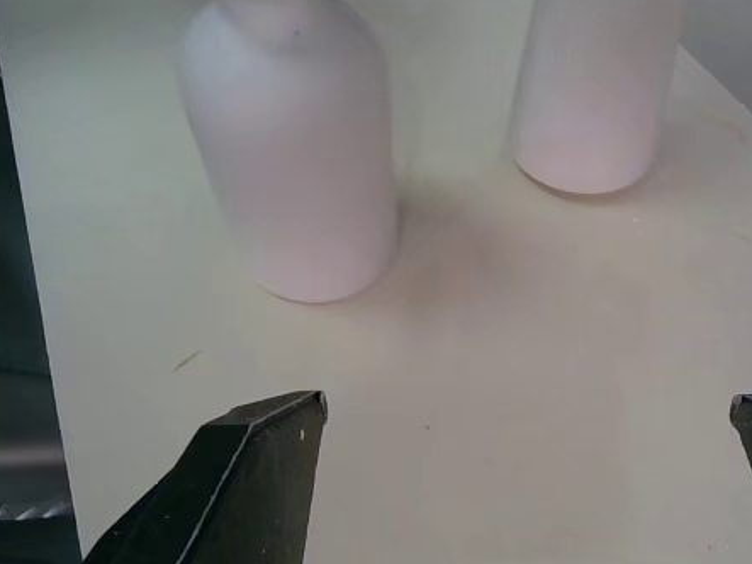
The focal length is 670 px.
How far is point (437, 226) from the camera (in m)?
0.338
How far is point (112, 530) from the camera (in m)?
0.063
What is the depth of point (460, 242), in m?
0.335
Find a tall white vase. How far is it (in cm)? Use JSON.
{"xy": [282, 75], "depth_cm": 21.6}
